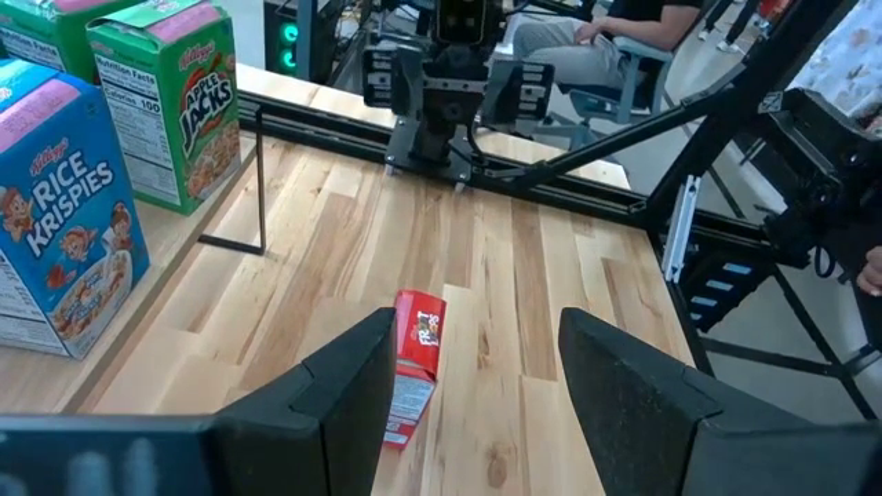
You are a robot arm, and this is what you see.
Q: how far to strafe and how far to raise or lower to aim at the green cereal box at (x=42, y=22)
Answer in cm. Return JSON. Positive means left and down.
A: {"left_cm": 22.0, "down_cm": -8.9}
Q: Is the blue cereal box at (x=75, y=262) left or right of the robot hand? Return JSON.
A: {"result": "left"}
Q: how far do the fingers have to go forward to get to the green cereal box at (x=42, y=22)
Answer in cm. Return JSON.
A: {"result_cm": 16.1}
